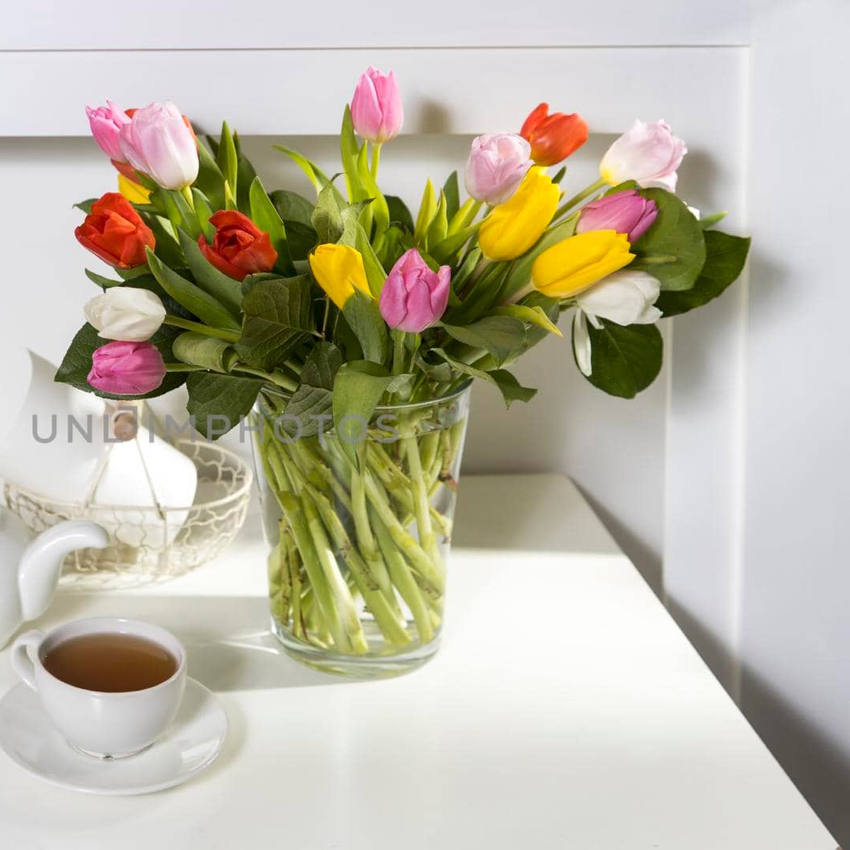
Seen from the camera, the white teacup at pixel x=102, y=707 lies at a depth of 1.17 metres.
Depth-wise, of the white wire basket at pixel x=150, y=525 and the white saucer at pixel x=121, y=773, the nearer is the white saucer.
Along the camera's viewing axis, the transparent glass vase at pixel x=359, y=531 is 1.25 metres out.
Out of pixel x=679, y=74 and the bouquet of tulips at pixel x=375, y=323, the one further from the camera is pixel x=679, y=74.
